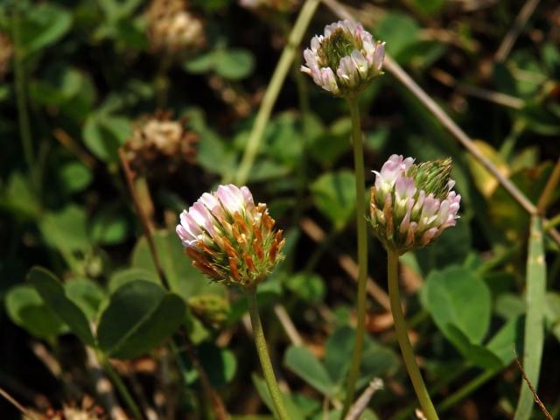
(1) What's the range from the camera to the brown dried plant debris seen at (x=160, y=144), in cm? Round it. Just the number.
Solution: 22
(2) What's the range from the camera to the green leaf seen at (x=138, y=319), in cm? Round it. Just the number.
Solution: 19
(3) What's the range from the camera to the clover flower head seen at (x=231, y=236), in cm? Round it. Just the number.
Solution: 16
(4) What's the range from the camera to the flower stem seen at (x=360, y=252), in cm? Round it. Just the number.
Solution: 17
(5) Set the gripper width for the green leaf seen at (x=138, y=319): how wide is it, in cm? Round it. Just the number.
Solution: 1
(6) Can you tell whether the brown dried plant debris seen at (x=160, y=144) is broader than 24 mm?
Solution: Nope.
